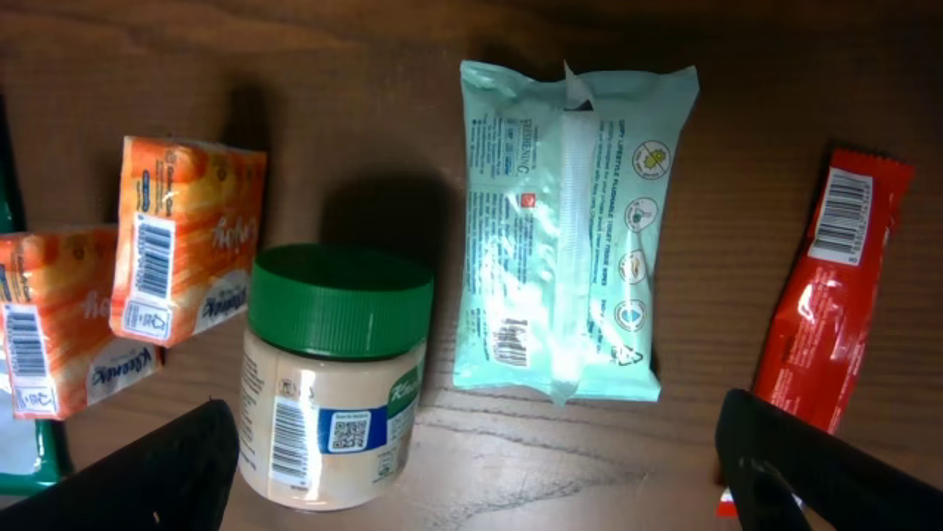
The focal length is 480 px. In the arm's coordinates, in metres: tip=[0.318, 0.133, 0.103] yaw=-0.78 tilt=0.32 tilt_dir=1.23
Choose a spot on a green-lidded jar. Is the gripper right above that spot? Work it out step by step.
Green-lidded jar: pixel (342, 297)
Where the gripper would land: (501, 318)
Gap right in the picture ~ -0.046 m
Gap up in the picture ~ 0.017 m
Picture right, in the arm's axes = (cos(yaw), sin(yaw)) = (cos(-0.78), sin(-0.78)) = (0.711, -0.703)
Picture up, in the arm's axes = (-sin(yaw), cos(yaw)) = (0.703, 0.711)
Move = gap right * picture right + gap up * picture up = -0.046 * (0.711, -0.703) + 0.017 * (0.703, 0.711) = (-0.021, 0.044) m
Target = tip + move = (0.318, 0.133) + (-0.021, 0.044) = (0.297, 0.177) m
Length of the move = sqrt((-0.021)**2 + 0.044**2) = 0.049 m
Lined up (within 0.02 m)? 0.049 >= 0.02, so no
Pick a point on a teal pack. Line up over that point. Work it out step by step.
Teal pack: pixel (570, 139)
Where the gripper would land: (501, 318)
Gap right in the picture ~ 0.024 m
Gap up in the picture ~ 0.067 m
Picture right, in the arm's axes = (cos(yaw), sin(yaw)) = (cos(-0.78), sin(-0.78)) = (0.711, -0.703)
Picture up, in the arm's axes = (-sin(yaw), cos(yaw)) = (0.703, 0.711)
Move = gap right * picture right + gap up * picture up = 0.024 * (0.711, -0.703) + 0.067 * (0.703, 0.711) = (0.064, 0.031) m
Target = tip + move = (0.318, 0.133) + (0.064, 0.031) = (0.382, 0.164) m
Length of the move = sqrt(0.064**2 + 0.031**2) = 0.071 m
Lined up already (within 0.02 m)? 0.071 >= 0.02, so no
